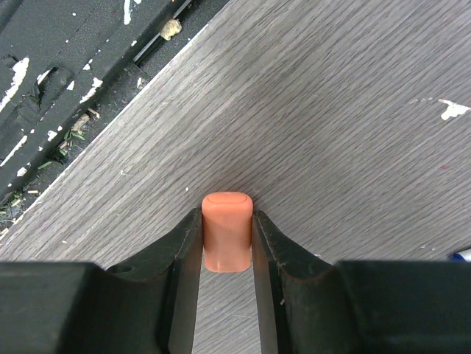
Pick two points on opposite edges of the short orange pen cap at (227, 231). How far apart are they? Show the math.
True span ~ 3.9 cm
Edge pixels: (227, 192), (227, 271)
Apparent span = 271 - 192 = 79 px
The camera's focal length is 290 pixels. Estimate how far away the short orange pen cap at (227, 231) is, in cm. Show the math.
Distance from the camera = focal length * true span / apparent span = 290 * 3.9 / 79 = 14.3 cm
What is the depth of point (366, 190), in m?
0.146
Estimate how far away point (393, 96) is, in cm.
12.7
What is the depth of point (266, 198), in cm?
14.8
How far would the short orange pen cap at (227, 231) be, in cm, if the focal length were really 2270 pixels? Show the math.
Distance from the camera = focal length * true span / apparent span = 2270 * 3.9 / 79 = 112.1 cm
